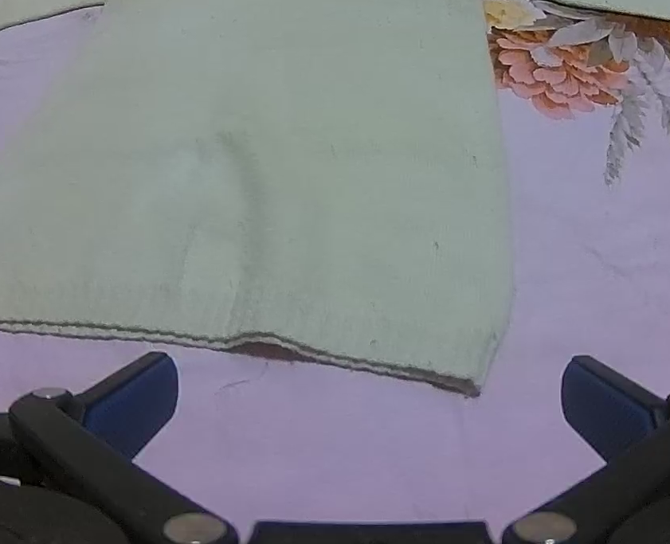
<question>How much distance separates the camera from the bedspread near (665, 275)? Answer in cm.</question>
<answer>28.2 cm or so.</answer>
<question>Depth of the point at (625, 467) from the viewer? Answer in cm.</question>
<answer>I'd estimate 6.9 cm.</answer>
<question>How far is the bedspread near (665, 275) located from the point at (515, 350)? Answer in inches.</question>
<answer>About 4.0 in.</answer>
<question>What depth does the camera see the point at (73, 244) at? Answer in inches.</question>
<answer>Close to 12.8 in.</answer>
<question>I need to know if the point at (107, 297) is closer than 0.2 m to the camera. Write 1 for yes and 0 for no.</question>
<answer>0</answer>
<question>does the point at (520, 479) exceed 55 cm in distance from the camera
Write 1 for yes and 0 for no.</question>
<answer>0</answer>
